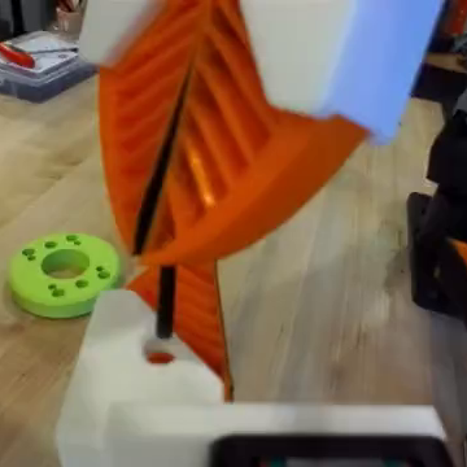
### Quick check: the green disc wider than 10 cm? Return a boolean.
False

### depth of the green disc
40.4 cm.

